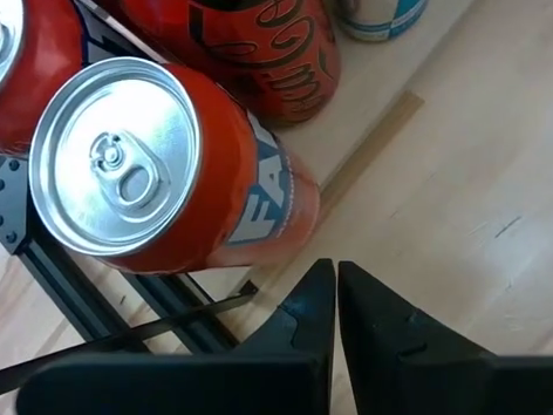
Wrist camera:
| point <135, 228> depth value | 10 centimeters |
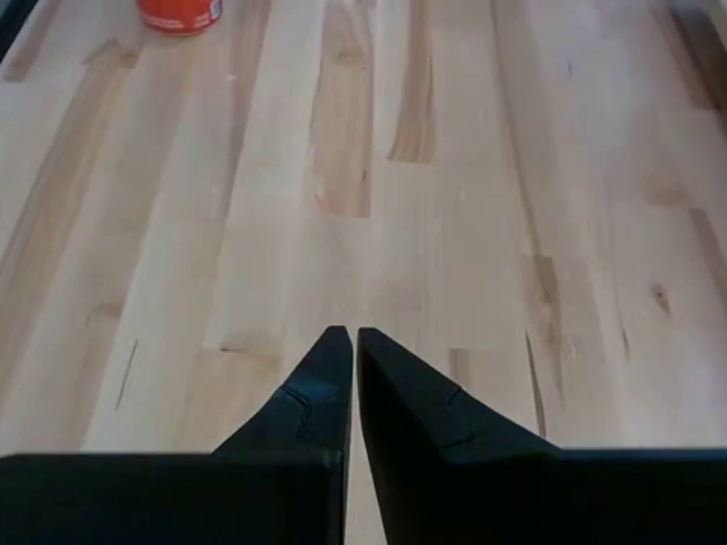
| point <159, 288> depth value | 26 centimeters |
